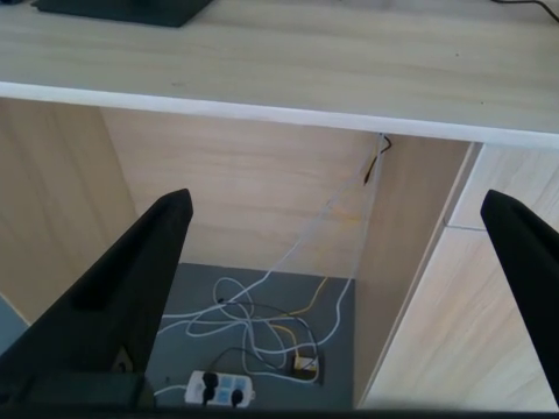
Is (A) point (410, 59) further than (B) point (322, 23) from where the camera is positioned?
No

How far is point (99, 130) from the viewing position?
98.3 cm

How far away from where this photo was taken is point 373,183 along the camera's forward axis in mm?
1020

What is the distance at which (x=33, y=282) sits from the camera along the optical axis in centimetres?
86.4

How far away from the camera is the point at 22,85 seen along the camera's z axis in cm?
41.5

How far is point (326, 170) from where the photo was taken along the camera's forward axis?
3.350 feet

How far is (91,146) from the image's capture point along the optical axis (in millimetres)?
964

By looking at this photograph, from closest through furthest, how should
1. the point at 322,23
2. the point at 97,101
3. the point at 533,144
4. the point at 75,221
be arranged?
the point at 533,144 < the point at 97,101 < the point at 322,23 < the point at 75,221

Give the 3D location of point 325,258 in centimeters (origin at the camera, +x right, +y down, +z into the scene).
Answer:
(16.0, 16.9, 127.9)

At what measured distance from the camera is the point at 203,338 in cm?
120.5

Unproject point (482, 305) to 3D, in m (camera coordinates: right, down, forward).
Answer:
(0.322, 0.152, 0.574)

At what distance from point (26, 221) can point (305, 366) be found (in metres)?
0.799

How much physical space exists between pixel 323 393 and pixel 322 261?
414 millimetres

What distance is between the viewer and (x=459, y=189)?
431 mm

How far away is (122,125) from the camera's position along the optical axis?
100.5 centimetres

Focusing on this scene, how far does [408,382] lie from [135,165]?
88.8cm

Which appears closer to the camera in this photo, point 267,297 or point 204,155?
point 204,155

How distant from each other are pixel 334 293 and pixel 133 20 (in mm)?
985

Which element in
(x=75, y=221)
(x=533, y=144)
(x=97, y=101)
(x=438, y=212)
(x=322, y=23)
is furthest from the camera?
(x=75, y=221)

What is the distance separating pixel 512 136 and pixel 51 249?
92.9 cm

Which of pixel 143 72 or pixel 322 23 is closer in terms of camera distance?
pixel 143 72

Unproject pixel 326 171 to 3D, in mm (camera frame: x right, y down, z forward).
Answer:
(131, -100, 1024)

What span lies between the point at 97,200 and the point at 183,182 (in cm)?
22.4
